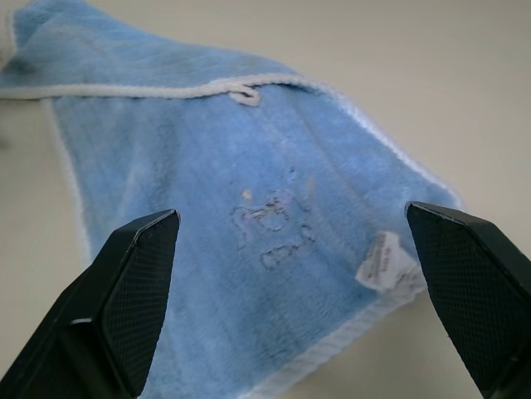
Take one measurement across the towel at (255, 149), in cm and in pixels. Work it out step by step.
True span ≈ 20.3 cm
Endpoints: (79, 234), (351, 104)
Span in the image = √((351 − 79)² + (234 − 104)²) = 301 px
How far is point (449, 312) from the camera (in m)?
0.079
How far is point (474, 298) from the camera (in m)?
0.070
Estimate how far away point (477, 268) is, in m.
0.069
